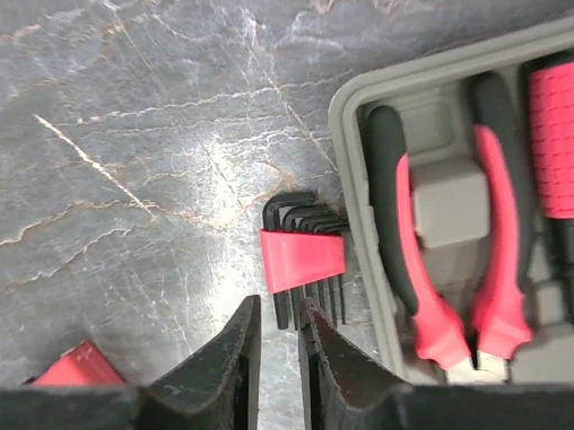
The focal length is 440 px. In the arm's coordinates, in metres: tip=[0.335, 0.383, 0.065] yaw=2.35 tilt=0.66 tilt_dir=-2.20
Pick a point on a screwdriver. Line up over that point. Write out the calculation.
Screwdriver: pixel (567, 119)
Going straight down, the gripper lands at: (291, 272)
Offset right in the image: about 0.096 m
Offset up in the image: about 0.061 m
Image right, in the arm's axes = (cos(yaw), sin(yaw)) = (cos(2.35), sin(2.35)) = (-0.703, 0.711)
Image up, in the arm's axes = (-sin(yaw), cos(yaw)) = (-0.711, -0.703)
Move = offset right * image right + offset up * image up = 0.096 * (-0.703, 0.711) + 0.061 * (-0.711, -0.703) = (-0.111, 0.025) m
Target = tip + move = (0.335, 0.383) + (-0.111, 0.025) = (0.224, 0.408) m
Distance to move = sqrt((-0.111)^2 + 0.025^2) = 0.114 m
Lined up already (within 0.02 m)? 0.114 >= 0.02, so no
